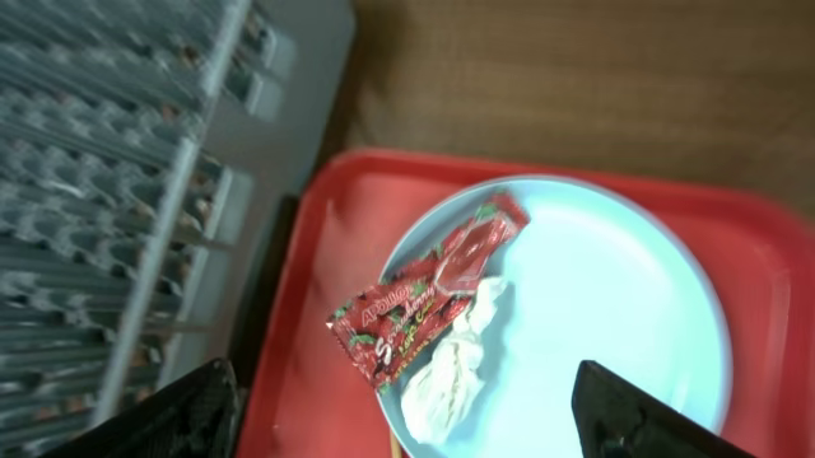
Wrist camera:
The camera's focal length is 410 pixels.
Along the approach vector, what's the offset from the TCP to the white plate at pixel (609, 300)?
12.3 cm
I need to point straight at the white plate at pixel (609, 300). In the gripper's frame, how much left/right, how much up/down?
Right 11.5 cm, down 6.2 cm
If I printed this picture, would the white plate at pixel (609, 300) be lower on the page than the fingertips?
No
